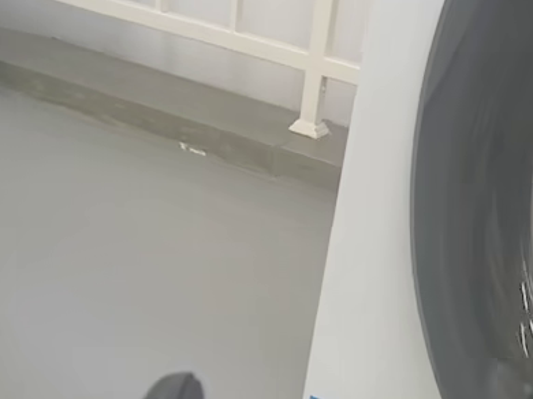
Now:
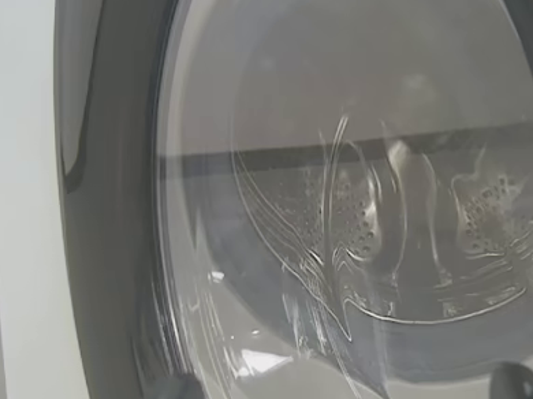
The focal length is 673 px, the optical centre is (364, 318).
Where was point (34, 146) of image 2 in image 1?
[401, 96]
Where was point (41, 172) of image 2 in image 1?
[401, 120]
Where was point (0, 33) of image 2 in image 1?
out of view
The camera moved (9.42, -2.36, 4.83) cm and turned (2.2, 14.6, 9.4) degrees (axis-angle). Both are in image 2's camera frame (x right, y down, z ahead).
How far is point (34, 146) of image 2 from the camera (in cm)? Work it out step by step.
Same point in image 1: (401, 96)
Lens distortion: small
Corrected for the turn = (401, 96) rotated by (-2.2, -14.6, -9.4) degrees = (193, 130)
Shift in x = 193 - 34 = 159 px
Pixels from centre = 193 - 364 = -171 px
Depth = (focal length · move right - pixels from centre · move ahead) / shift = (673 · 9.42 - (-171) · 4.83) / 159 = (6339.66 - (-825.93)) / 159 = 7165.59 / 159 = 45.1 cm
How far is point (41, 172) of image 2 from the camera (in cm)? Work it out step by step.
Same point in image 1: (401, 120)
Lens distortion: small
Corrected for the turn = (401, 120) rotated by (-2.2, -14.6, -9.4) degrees = (197, 154)
Shift in x = 197 - 41 = 156 px
Pixels from centre = 197 - 364 = -167 px
Depth = (focal length · move right - pixels from centre · move ahead) / shift = (673 · 9.42 - (-167) · 4.83) / 156 = (6339.66 - (-806.61)) / 156 = 7146.27 / 156 = 45.8 cm
